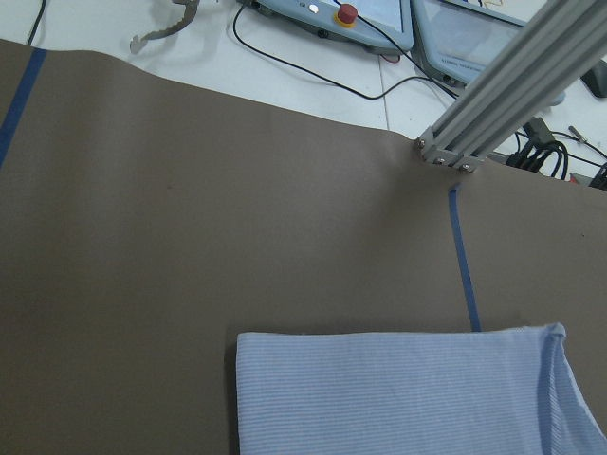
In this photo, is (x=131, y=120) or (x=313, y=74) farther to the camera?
(x=313, y=74)

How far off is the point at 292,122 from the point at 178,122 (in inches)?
4.29

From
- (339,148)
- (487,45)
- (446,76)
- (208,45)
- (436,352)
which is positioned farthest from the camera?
(487,45)

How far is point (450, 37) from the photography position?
0.765 metres

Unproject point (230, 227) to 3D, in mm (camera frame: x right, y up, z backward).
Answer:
(-58, 2, -353)

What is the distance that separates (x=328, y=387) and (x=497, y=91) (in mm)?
288

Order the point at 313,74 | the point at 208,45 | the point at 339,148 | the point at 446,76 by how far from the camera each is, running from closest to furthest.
the point at 339,148, the point at 208,45, the point at 313,74, the point at 446,76

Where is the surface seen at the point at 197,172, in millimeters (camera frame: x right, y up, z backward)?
(-88, 48, -366)

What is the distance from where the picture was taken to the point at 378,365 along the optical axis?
33.7 cm

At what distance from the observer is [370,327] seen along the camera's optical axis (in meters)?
0.355

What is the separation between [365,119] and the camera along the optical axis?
2.085ft

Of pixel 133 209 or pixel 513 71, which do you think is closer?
pixel 133 209

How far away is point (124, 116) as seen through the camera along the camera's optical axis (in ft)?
1.201

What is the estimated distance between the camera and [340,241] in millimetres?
384

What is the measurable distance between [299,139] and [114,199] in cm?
17.8

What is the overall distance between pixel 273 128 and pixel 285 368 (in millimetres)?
222

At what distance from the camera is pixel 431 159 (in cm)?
46.5

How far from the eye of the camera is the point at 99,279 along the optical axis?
29.8 cm

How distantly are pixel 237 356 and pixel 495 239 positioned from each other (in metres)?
0.297

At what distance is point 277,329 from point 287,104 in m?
0.361

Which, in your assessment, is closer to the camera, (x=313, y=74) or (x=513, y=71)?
(x=513, y=71)

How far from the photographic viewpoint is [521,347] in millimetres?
394

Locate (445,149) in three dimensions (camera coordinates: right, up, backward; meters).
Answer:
(0.146, 0.083, -0.456)
